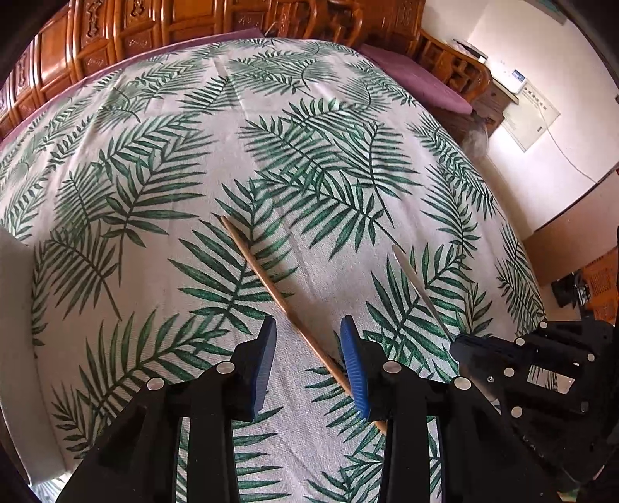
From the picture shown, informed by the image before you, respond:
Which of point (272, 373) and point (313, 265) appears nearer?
point (272, 373)

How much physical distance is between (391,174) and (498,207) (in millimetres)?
181

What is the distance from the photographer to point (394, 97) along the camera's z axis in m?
0.290

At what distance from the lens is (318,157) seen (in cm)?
19.3

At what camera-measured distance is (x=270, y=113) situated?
0.208m

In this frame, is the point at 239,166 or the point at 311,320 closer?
the point at 311,320

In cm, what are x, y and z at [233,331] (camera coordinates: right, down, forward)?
(-4.3, 3.9, 12.7)

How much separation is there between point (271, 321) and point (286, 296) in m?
0.029

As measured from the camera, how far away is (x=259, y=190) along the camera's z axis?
0.547ft

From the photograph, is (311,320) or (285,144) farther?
(285,144)

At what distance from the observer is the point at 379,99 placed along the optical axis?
0.896ft

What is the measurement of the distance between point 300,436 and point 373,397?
7.3 cm

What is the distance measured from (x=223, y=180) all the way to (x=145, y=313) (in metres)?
0.110

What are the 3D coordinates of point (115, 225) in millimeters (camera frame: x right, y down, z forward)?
(-145, -29, 133)

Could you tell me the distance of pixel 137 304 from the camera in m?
0.119

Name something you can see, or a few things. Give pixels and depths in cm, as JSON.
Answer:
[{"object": "palm-leaf tablecloth", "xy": [193, 154], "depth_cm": 16.9}, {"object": "wooden chopstick", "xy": [270, 282], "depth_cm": 14.1}]

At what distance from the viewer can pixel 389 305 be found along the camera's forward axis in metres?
0.153

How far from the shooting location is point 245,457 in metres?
0.099
